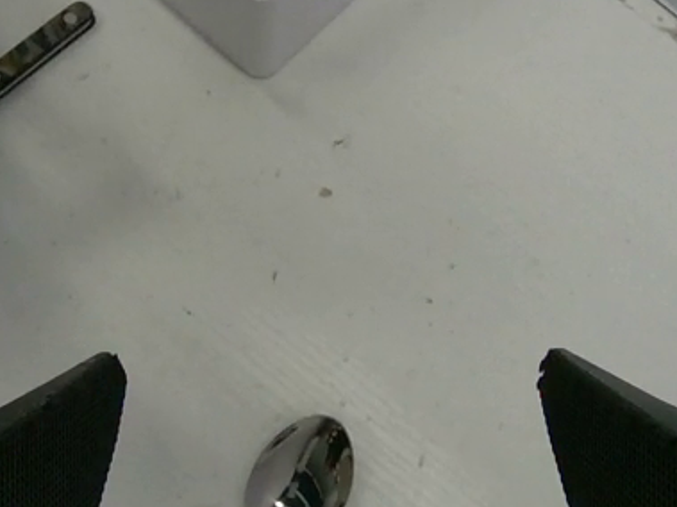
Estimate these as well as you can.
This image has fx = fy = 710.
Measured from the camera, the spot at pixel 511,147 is 14.0 in away.
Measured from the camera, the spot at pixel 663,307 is 13.6 in away.
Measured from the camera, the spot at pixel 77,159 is 12.9 in away.
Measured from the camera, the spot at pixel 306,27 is 13.2 in away.
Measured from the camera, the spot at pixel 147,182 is 12.9 in away.
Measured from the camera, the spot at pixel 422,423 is 12.5 in away.
